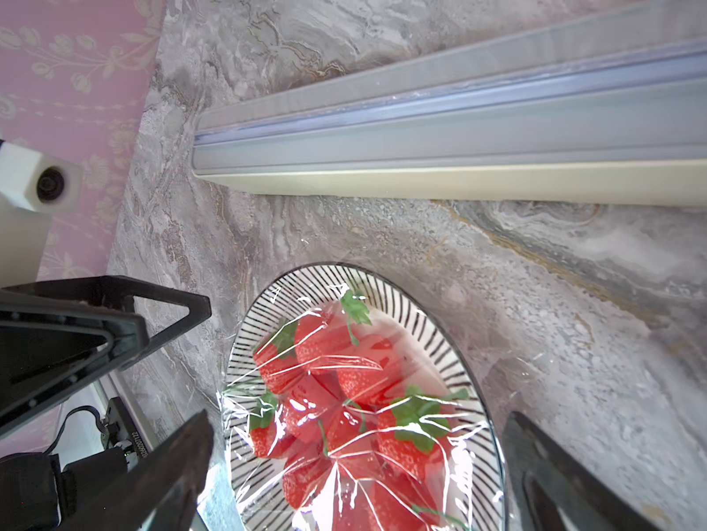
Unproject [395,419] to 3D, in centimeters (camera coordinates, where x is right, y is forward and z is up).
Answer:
(2.2, 15.4, -7.3)

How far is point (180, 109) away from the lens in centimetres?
39.4

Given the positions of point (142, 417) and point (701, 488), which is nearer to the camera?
point (701, 488)

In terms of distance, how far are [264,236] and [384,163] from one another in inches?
6.75

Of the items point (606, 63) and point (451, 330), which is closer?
point (606, 63)

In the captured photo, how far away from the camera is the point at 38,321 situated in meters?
0.13

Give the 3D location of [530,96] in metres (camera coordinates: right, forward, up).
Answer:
(0.065, 0.109, 0.058)

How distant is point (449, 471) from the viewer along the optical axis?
14.4 cm

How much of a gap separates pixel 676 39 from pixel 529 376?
0.453 feet

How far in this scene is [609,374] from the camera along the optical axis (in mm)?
141

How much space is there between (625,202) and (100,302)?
32.6 centimetres

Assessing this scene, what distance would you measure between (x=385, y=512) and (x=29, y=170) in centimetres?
25.6

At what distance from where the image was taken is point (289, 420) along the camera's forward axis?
18.7 centimetres

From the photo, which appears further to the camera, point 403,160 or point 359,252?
point 359,252

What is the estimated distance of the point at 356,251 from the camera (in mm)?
224

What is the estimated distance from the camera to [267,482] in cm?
20.0

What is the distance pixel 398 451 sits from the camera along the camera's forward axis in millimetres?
149
